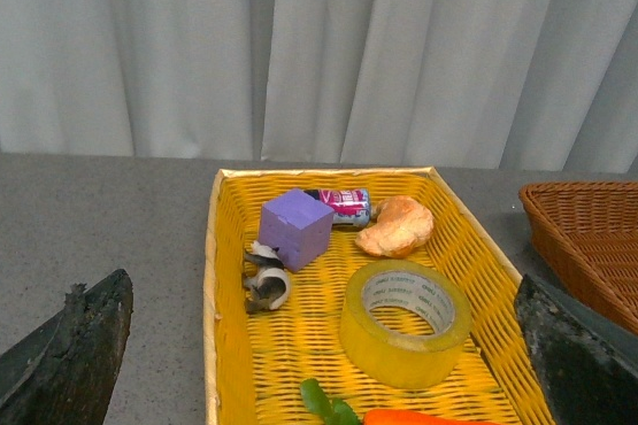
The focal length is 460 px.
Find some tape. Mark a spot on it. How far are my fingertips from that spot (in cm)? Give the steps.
Where the fingertips would meet: pixel (324, 286), depth ≈ 10.2 cm
Tape: pixel (412, 362), depth ≈ 36.7 cm
Ahead = object depth - fingertip depth = 36.7 - 10.2 = 26.5 cm
Right of the fingertips ≈ 9.8 cm
Down from the fingertips ≈ 10.9 cm
Distance = sqrt(ahead^2 + right^2 + down^2) = sqrt(26.5^2 + 9.8^2 + 10.9^2) = 30.3 cm
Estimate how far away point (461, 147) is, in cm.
72.1
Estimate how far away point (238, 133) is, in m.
0.693
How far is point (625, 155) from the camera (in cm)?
74.8
